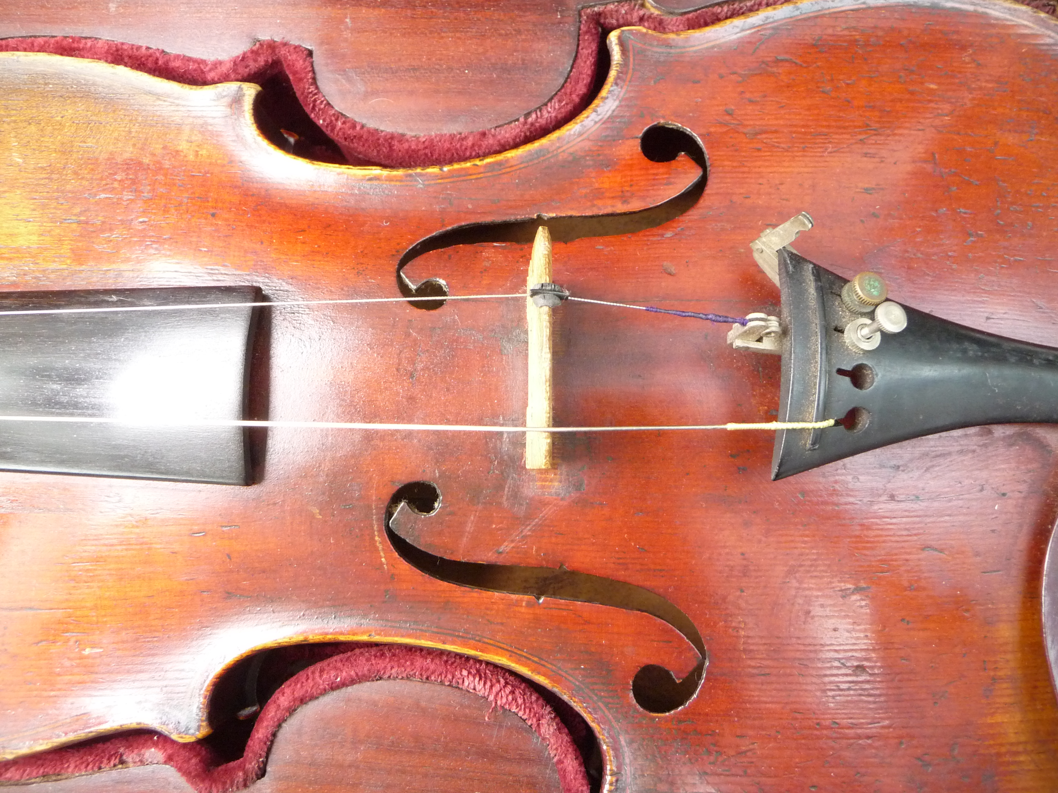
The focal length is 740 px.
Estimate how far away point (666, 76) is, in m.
0.159
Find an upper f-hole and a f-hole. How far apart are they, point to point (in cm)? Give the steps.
Upper f-hole: pixel (566, 225), depth ≈ 15.6 cm
F-hole: pixel (553, 586), depth ≈ 15.1 cm
Offset across the image ≈ 7.5 cm
Depth offset = 15.6 − 15.1 = 0.5 cm
Straight-line distance = √(offset across the image² + depth offset²) = √(7.5² + 0.5²) = 7.5 cm
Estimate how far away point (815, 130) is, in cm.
15.5
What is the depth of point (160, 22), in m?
0.175
